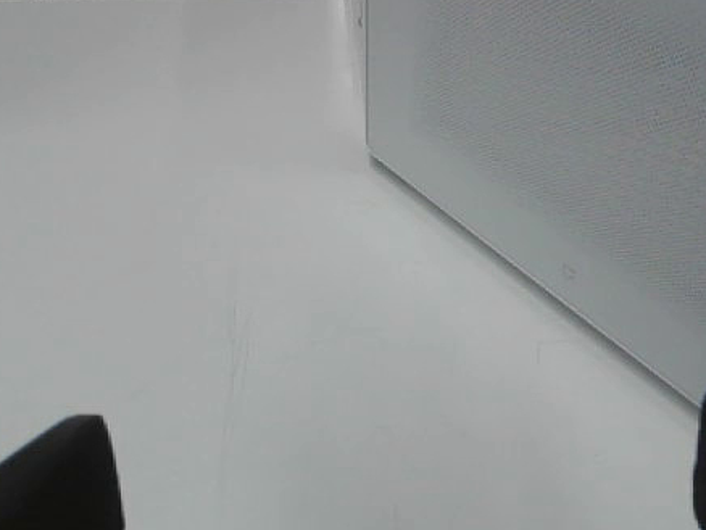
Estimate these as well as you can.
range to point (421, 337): 45.8 centimeters
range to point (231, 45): 65.8 centimeters
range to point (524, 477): 39.7 centimeters
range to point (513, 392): 43.0 centimeters
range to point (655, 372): 43.3 centimeters
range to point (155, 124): 59.4 centimeters
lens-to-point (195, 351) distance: 45.8 centimeters
